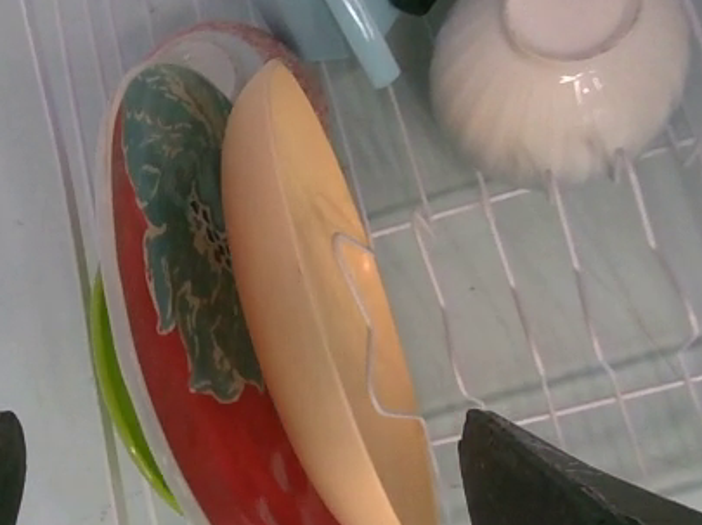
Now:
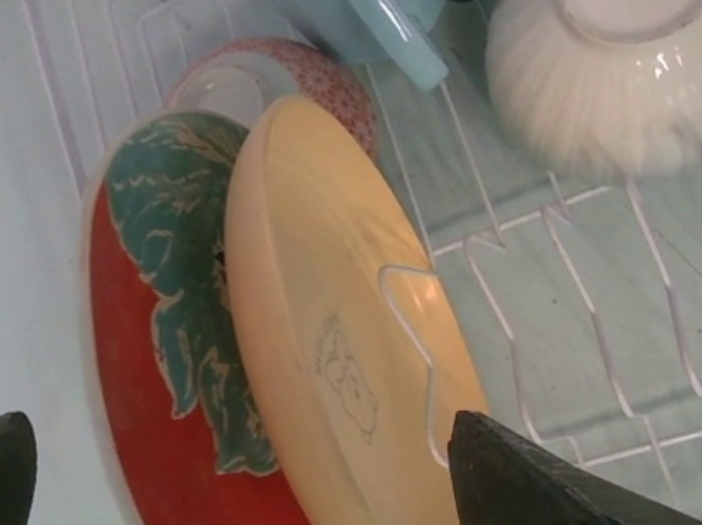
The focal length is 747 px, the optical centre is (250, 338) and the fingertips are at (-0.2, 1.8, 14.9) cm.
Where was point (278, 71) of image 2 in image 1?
[249, 53]
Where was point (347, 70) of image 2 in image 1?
[306, 64]
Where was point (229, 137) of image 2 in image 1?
[209, 99]
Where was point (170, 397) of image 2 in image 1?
[156, 314]
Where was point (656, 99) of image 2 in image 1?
[575, 114]
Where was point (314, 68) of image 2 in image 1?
[280, 55]
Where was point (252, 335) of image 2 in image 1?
[253, 269]
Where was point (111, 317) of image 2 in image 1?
[122, 224]
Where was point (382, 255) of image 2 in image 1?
[329, 228]
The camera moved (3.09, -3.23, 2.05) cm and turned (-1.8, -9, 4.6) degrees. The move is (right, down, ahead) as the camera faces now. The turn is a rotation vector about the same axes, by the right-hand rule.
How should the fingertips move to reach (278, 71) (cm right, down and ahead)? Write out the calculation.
Match in image 1: (249, 53)
Lens distortion: small
With the camera's turn undone = (249, 53) rotated by (1.8, 9, -4.6) degrees = (343, 19)
Disparity in x = 343 − 278 = 65 px
Pixels from centre = 343 − 250 = 93 px
Depth = (focal length × move right − pixels from centre × move ahead) / disparity = (747 × 3.09 − 93 × 2.05) / 65 = (2308.23 − 190.65) / 65 = 2117.58 / 65 = 32.6 cm
Right of the camera = (x − centre x) × depth / focal length = (278 − 250) × 32.6 / 747 = 1.2 cm
Down from the camera = (y − centre y) × depth / focal length = (71 − 338) × 32.6 / 747 = -11.7 cm
From the fingertips = (right, down, depth) − fingertips = (1.2, -11.7, 32.6) − (-0.2, 1.8, 14.9) = (1.4, -13.5, 17.7) cm
Between the fingers? no
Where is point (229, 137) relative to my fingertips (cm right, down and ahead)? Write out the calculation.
Match in image 1: (209, 99)
Lens distortion: small
With the camera's turn undone = (209, 99) rotated by (1.8, 9, -4.6) degrees = (306, 72)
Disparity in x = 306 − 229 = 77 px
Pixels from centre = 306 − 250 = 56 px
Depth = (focal length × move right − pixels from centre × move ahead) / disparity = (747 × 3.09 − 56 × 2.05) / 77 = (2308.23 − 114.8) / 77 = 2193.43 / 77 = 28.5 cm
Right of the camera = (x − centre x) × depth / focal length = (229 − 250) × 28.5 / 747 = -0.8 cm
Down from the camera = (y − centre y) × depth / focal length = (137 − 338) × 28.5 / 747 = -7.7 cm
From the fingertips = (right, down, depth) − fingertips = (-0.8, -7.7, 28.5) − (-0.2, 1.8, 14.9) = (-0.6, -9.5, 13.6) cm
Between the fingers? no
